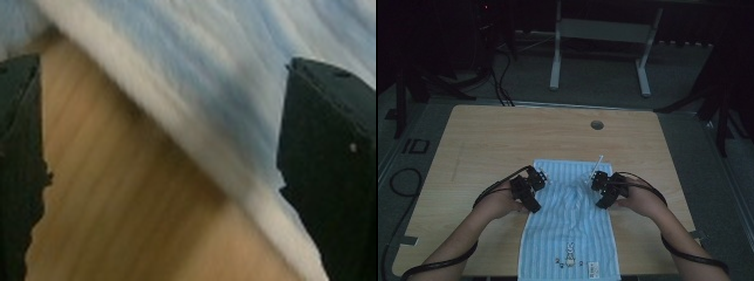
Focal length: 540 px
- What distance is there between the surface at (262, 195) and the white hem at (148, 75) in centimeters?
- 4.1 cm
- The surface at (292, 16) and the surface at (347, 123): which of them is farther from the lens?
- the surface at (292, 16)
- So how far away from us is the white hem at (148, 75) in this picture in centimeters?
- 13.2 cm
